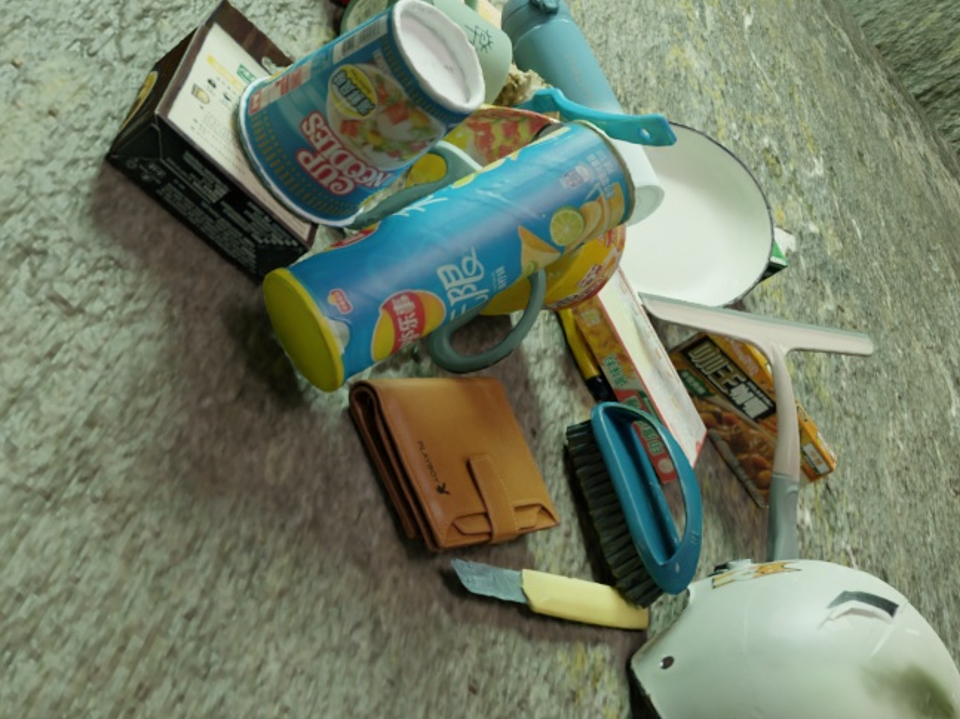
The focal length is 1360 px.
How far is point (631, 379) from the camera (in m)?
1.021
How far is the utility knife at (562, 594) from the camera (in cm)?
81.5
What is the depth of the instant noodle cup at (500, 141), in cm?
92.3
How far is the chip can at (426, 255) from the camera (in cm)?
76.0
